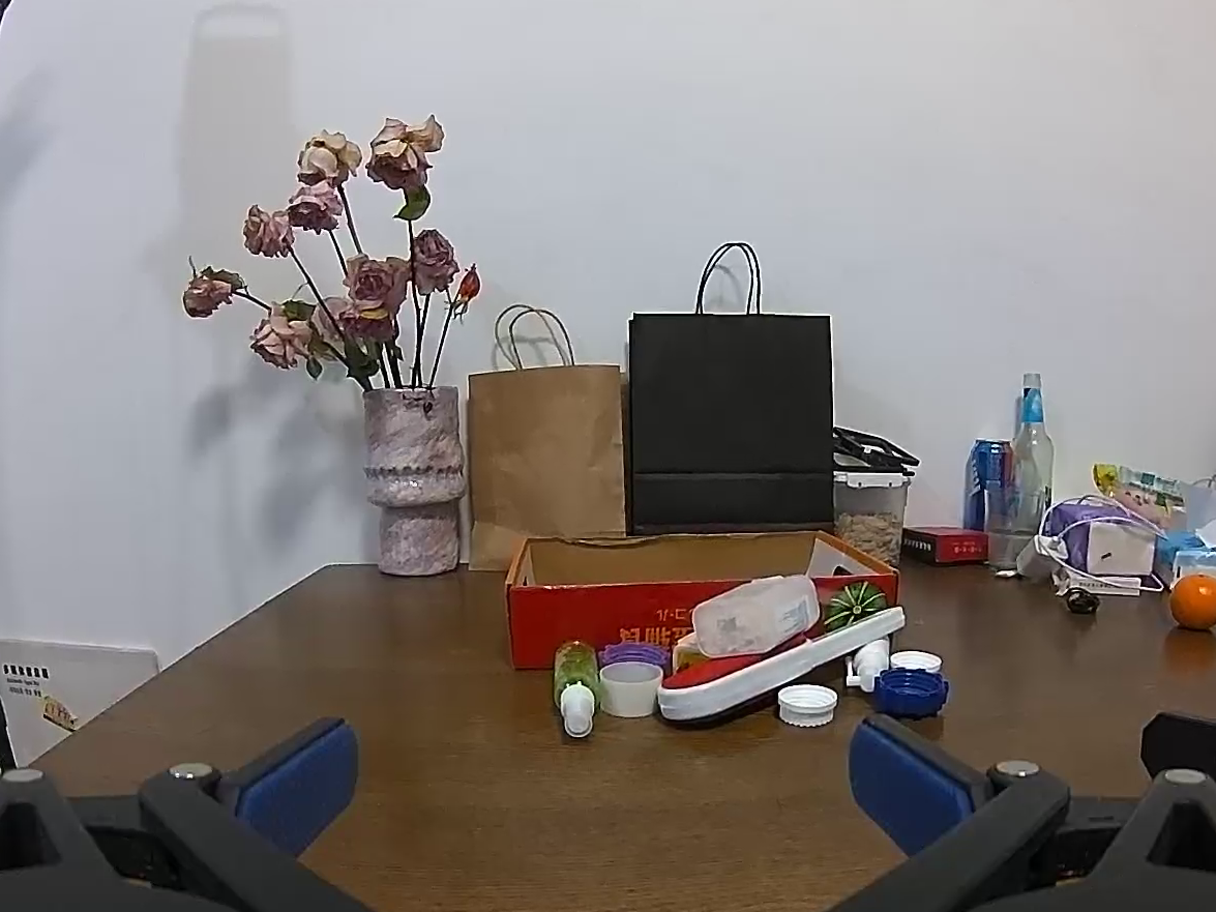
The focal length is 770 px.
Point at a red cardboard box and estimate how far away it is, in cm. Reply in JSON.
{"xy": [600, 592], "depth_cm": 60.5}
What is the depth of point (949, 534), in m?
0.955
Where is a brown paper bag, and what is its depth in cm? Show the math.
Location: (543, 429)
Endpoints: (468, 439), (622, 435)
Span in pixels = √((622 - 468)² + (439 - 435)²) = 154 px
Real span ≈ 20.7 cm
Distance = focal length × real span / span in pixels = 770 × 20.7 / 154 = 103.5 cm
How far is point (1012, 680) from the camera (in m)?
0.543
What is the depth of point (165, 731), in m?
0.478
